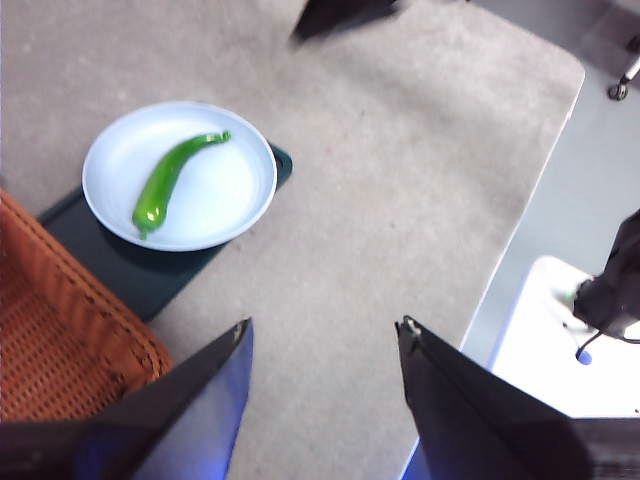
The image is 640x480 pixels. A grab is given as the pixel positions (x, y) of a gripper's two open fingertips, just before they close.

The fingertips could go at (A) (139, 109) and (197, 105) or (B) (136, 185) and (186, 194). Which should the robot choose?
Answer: B

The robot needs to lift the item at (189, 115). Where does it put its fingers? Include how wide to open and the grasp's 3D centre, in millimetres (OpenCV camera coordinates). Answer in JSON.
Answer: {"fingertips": [[139, 180], [193, 175]], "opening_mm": 57, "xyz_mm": [-182, -71, 516]}

